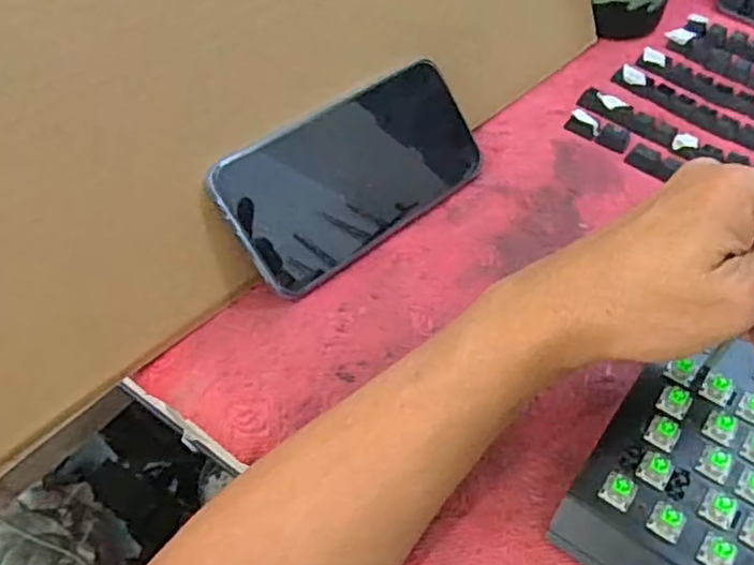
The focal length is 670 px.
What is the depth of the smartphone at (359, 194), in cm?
39.4
